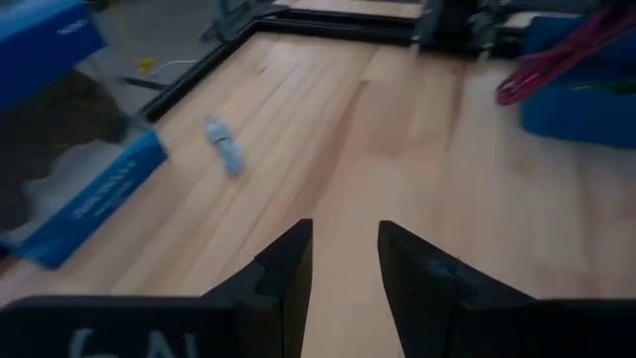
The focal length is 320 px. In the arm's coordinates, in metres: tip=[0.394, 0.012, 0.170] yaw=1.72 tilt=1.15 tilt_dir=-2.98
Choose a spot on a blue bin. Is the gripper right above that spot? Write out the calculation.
Blue bin: pixel (570, 113)
Spot straight below the gripper: below the picture
Gap right in the picture ~ 0.259 m
Gap up in the picture ~ 0.238 m
Picture right, in the arm's axes = (cos(yaw), sin(yaw)) = (cos(1.72), sin(1.72)) = (-0.149, 0.989)
Picture up, in the arm's axes = (-sin(yaw), cos(yaw)) = (-0.989, -0.149)
Move = gap right * picture right + gap up * picture up = 0.259 * (-0.149, 0.989) + 0.238 * (-0.989, -0.149) = (-0.274, 0.221) m
Target = tip + move = (0.394, 0.012) + (-0.274, 0.221) = (0.120, 0.233) m
Length of the move = sqrt((-0.274)**2 + 0.221**2) = 0.352 m
Lined up (within 0.02 m)? 0.352 >= 0.02, so no
